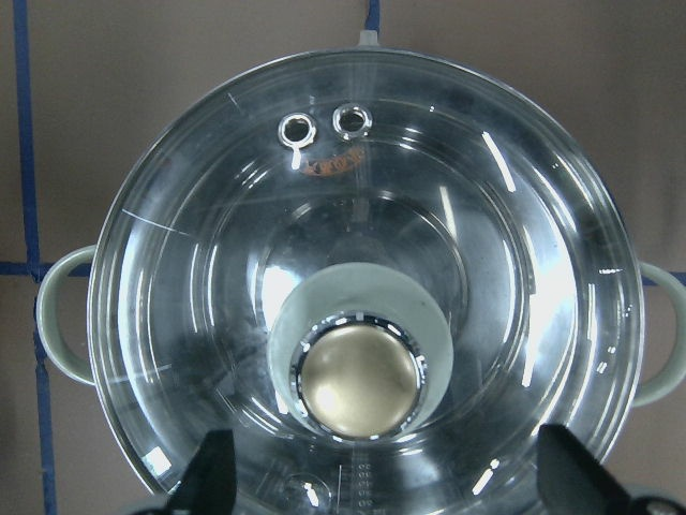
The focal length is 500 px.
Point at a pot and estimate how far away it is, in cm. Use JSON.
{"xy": [366, 267], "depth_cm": 17.9}
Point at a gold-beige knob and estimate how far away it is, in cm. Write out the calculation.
Pixel: (358, 380)
Edges: (302, 392), (416, 369)
Size in pixels = sqrt((416 - 302)**2 + (392 - 369)**2) = 116 px
Physical size ~ 3.8 cm
Depth = focal length * physical size / size in pixels = 500 * 3.8 / 116 = 16.4 cm
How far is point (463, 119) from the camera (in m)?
0.211
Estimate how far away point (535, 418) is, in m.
0.232
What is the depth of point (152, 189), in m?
0.215
